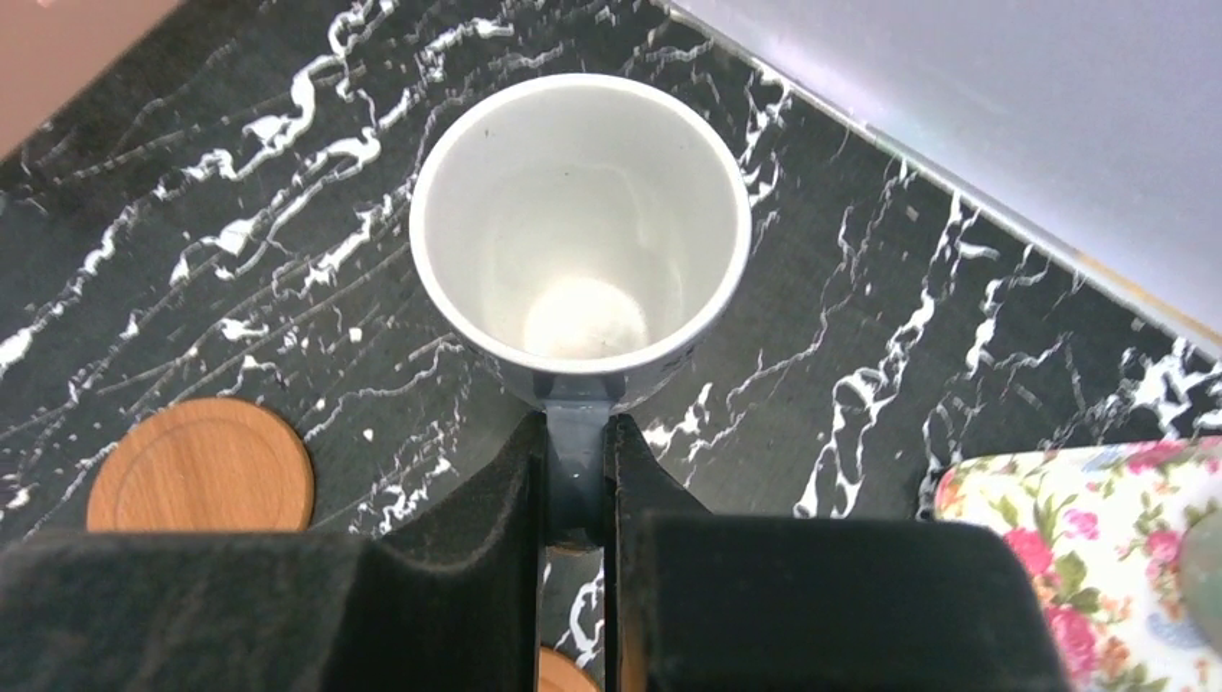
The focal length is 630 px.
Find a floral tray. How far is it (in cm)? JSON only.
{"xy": [1093, 508], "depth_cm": 29.8}
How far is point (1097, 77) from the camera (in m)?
0.28
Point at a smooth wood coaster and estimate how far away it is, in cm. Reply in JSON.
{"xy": [205, 472], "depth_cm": 26.9}
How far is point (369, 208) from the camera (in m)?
0.31
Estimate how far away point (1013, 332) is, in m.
0.32
